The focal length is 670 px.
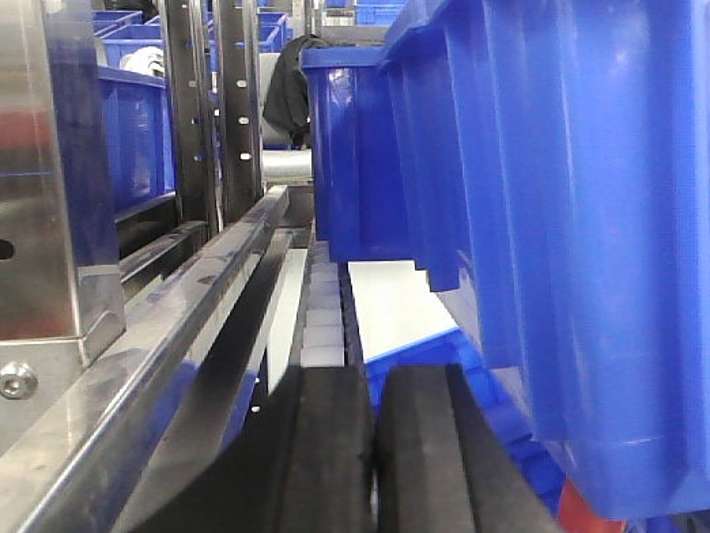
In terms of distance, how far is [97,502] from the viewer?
0.228m

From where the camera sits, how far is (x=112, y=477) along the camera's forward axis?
240 mm

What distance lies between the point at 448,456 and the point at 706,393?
126 millimetres

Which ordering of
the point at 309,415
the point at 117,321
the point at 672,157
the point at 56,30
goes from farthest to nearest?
the point at 117,321
the point at 56,30
the point at 672,157
the point at 309,415

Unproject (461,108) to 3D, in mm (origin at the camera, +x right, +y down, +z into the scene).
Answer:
(39, -59, 244)

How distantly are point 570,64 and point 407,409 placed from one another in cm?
10.4

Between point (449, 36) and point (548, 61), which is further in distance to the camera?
point (449, 36)

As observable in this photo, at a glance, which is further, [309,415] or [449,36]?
[449,36]

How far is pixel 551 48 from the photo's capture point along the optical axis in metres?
0.162

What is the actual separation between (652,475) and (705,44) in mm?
119

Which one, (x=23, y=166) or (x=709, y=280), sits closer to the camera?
(x=709, y=280)

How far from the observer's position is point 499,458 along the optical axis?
0.283 ft

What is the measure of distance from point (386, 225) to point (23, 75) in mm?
355

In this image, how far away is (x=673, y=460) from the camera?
19.5 cm

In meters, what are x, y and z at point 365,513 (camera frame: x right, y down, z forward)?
(0.001, 0.027, 0.076)

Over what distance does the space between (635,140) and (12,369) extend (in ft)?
0.766

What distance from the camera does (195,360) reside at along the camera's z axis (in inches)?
12.81

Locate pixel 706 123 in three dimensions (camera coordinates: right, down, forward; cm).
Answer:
(8.7, -3.6, 16.4)

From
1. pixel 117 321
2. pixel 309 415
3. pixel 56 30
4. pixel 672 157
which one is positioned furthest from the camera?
pixel 117 321

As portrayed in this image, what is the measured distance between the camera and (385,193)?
0.537 m

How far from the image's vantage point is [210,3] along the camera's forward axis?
0.856 meters

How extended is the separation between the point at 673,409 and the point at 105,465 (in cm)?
18.0

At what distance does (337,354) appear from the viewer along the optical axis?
0.382 m
